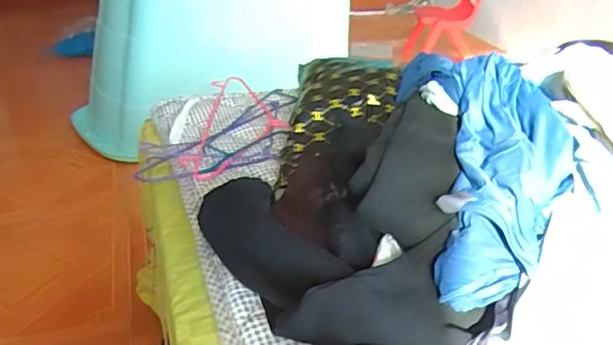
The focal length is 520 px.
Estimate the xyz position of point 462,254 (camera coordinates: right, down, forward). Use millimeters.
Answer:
(140, 74, 468)

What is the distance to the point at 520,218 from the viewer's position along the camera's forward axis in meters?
0.46

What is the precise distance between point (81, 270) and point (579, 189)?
1.09 m

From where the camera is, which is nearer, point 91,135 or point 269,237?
point 269,237

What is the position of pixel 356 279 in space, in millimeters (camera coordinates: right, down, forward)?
(47, 101, 497)

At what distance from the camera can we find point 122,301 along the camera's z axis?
1140 millimetres

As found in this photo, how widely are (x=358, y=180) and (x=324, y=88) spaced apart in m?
0.36

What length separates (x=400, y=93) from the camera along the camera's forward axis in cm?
81.6

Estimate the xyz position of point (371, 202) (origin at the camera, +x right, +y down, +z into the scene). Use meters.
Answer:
(0.066, 0.031, 0.532)

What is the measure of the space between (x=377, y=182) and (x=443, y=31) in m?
2.23

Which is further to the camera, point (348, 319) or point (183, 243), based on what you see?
point (183, 243)

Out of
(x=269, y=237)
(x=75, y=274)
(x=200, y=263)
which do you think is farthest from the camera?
(x=75, y=274)

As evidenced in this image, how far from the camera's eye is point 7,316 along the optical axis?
3.616 feet

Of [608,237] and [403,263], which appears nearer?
[608,237]

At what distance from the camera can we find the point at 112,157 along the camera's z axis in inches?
63.27

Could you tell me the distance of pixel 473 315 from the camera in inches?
19.10

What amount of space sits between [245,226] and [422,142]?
238 mm

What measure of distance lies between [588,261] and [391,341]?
0.18 m

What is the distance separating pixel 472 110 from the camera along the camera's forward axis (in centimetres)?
60.1

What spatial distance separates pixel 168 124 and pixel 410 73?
0.47 meters

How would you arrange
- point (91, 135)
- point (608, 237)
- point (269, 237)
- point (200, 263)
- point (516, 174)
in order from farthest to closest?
1. point (91, 135)
2. point (200, 263)
3. point (269, 237)
4. point (516, 174)
5. point (608, 237)

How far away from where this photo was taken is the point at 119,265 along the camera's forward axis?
1.20 metres

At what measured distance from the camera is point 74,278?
121.1 cm
